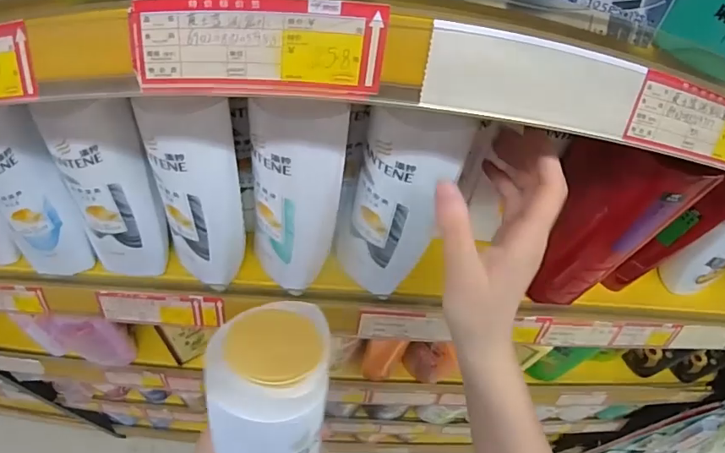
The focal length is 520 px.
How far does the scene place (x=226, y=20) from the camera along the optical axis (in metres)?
0.176

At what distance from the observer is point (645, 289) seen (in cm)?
45.1

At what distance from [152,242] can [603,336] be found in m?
0.409

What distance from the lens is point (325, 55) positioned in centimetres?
18.9

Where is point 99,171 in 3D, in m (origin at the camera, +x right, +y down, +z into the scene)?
(-0.160, -0.038, 0.289)

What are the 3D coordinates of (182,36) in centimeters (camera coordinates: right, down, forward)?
(-6.6, -7.4, 17.8)

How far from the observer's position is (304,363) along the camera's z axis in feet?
0.719

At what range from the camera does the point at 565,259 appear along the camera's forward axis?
1.233ft

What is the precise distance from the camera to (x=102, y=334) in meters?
0.525

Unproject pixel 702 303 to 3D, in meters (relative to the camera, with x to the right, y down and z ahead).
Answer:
(0.341, 0.064, 0.432)

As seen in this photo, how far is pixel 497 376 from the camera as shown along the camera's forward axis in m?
0.296

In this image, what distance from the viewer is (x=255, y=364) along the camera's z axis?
0.215 metres

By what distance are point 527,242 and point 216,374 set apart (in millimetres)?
171

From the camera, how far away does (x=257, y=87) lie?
197 mm
